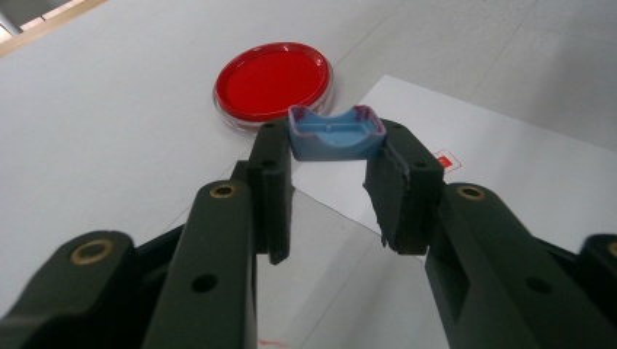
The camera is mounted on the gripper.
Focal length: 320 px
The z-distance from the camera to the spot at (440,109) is 7.5 inches.
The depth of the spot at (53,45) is 12.0 inches.
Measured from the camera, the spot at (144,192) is 7.2 inches away.
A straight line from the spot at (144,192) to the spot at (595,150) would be 9.6 inches long.
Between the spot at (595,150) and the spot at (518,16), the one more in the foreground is the spot at (595,150).
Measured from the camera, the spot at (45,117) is 9.4 inches away.
